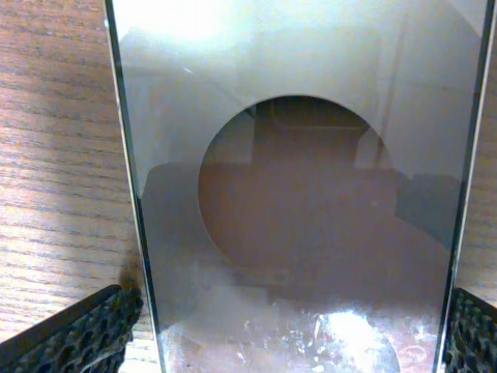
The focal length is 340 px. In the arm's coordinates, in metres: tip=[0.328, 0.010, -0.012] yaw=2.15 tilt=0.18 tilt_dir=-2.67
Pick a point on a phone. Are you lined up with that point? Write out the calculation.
Phone: at (299, 103)
Where the gripper would land: (284, 305)
Error right in the image ≈ 0.003 m
Error up in the image ≈ 0.056 m
Image right, in the arm's axes = (cos(yaw), sin(yaw)) = (cos(2.15), sin(2.15)) = (-0.547, 0.837)
Image up, in the arm's axes = (-sin(yaw), cos(yaw)) = (-0.837, -0.547)
Move = error right × image right + error up × image up = 0.003 × (-0.547, 0.837) + 0.056 × (-0.837, -0.547) = (-0.049, -0.028) m
Goal = tip + move = (0.328, 0.010) + (-0.049, -0.028) = (0.279, -0.018) m
Distance to move = √((-0.049)² + (-0.028)²) = 0.056 m
Lined up (within 0.02 m)? 0.056 ≥ 0.02, so no
